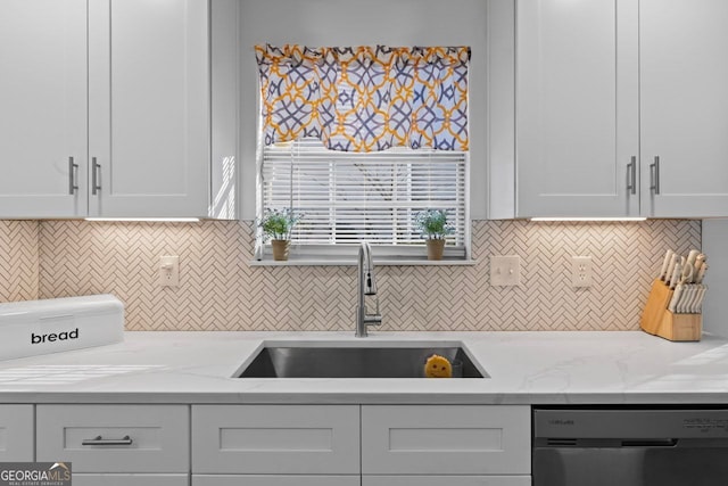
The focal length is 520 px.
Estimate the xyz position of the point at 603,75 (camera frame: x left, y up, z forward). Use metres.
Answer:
(-0.81, 0.57, 1.74)

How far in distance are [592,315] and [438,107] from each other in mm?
1063

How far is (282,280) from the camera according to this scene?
6.99 feet

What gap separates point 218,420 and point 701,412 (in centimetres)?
126

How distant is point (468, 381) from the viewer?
1419mm

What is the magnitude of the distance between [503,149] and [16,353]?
5.85ft

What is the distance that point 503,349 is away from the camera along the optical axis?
1782 millimetres

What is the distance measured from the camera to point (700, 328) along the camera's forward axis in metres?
1.85

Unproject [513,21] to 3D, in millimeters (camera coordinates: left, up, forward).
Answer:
(-517, 767, 1783)

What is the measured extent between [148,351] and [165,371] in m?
0.30

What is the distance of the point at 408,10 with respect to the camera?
83.8 inches

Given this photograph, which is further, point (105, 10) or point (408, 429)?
point (105, 10)

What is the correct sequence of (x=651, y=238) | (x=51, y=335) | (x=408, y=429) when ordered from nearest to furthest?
(x=408, y=429)
(x=51, y=335)
(x=651, y=238)

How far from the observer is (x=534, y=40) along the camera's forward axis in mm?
1742

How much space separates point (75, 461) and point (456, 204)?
5.38 ft

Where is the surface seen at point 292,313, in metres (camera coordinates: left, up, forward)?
(0.29, -0.29, 2.13)

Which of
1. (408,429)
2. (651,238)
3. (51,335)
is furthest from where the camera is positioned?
(651,238)

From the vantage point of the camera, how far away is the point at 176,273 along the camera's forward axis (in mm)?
2113

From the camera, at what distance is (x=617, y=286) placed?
2.10 m

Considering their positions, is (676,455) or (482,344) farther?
(482,344)

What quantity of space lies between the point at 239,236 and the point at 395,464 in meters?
1.16

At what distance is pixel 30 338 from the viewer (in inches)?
66.2

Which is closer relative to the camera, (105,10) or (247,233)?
(105,10)
